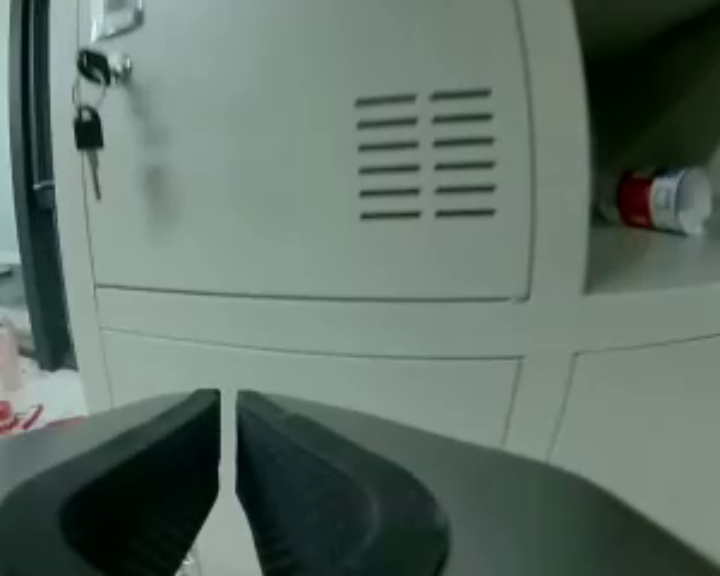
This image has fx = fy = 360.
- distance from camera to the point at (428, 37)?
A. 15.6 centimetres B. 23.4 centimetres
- A. 15.6 centimetres
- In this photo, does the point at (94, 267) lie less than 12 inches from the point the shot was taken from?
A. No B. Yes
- B. Yes
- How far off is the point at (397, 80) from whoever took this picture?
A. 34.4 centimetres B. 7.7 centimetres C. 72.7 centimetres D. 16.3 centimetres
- D. 16.3 centimetres
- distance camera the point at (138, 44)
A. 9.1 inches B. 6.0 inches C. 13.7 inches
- B. 6.0 inches
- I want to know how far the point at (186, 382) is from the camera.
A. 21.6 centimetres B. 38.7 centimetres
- A. 21.6 centimetres
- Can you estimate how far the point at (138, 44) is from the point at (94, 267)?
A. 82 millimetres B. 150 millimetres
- B. 150 millimetres
